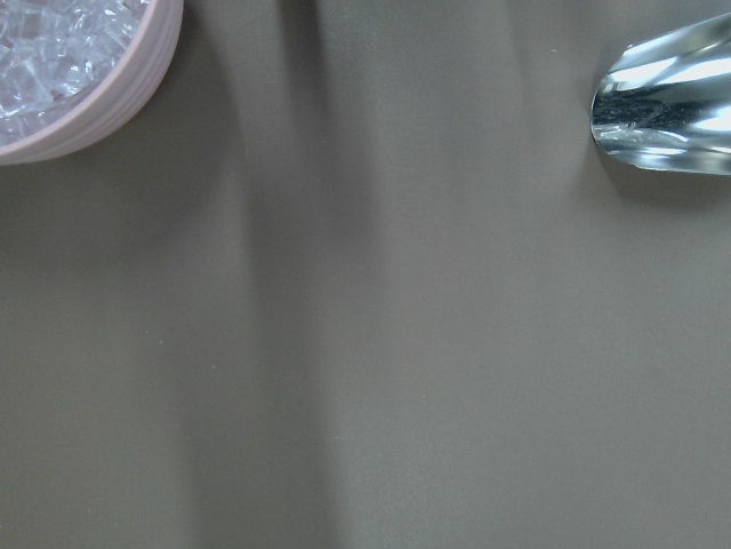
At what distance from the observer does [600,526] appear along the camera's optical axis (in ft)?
1.038

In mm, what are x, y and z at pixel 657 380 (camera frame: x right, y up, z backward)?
(174, -64, -316)

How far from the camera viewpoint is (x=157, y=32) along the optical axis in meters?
0.240

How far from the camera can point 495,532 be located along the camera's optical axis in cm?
31.8

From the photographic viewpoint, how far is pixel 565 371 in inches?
12.51

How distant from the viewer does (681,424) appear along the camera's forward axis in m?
0.315

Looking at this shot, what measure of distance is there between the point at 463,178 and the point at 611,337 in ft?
0.429

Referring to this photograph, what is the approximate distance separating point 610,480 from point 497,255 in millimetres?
151

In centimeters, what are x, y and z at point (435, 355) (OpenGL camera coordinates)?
(4.2, -5.0, -32.0)

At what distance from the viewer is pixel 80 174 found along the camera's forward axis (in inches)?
12.85

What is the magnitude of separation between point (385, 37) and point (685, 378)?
0.274 meters

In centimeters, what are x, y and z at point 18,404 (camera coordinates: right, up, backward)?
(-21.6, -8.2, -32.7)

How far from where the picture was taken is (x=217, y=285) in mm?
324

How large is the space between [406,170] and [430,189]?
1.8 cm

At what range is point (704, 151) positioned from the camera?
30.2 cm

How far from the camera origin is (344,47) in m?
0.323

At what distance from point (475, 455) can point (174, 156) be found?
0.850 ft

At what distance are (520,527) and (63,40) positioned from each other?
37.2 cm
